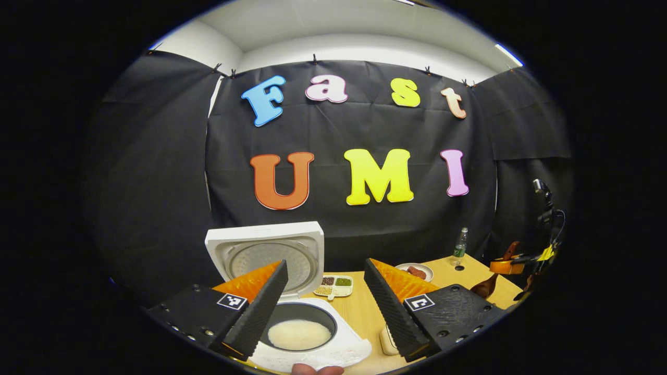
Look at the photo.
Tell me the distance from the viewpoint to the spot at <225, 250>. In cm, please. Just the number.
23.4
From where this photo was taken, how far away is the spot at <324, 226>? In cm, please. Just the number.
75.0
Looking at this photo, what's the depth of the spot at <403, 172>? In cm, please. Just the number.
75.6
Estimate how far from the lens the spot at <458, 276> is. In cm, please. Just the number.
45.8
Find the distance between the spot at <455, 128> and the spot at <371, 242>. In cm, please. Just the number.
88.7
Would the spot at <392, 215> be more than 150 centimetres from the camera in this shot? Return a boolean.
False
